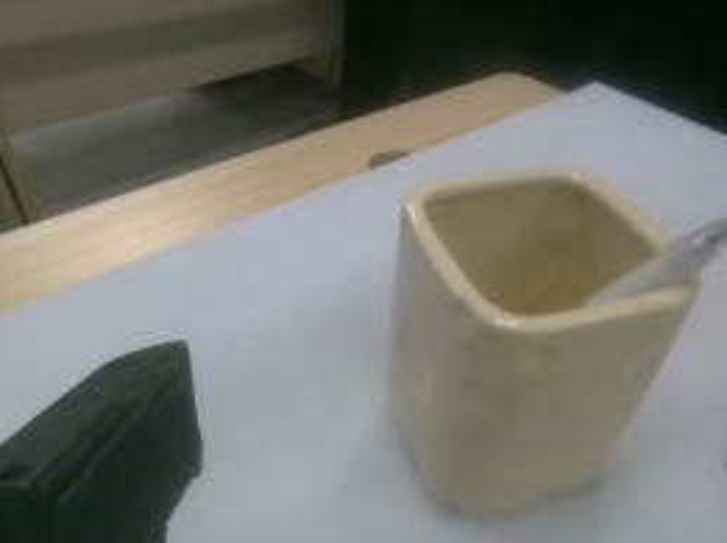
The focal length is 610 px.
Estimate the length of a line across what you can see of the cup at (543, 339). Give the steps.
True span ≈ 13.0 cm
Edge pixels: (500, 511), (584, 179)
Span in the image = √((584 - 500)² + (511 - 179)²) = 342 px
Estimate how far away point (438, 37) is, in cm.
138.8
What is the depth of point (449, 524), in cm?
23.8
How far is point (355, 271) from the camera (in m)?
0.348
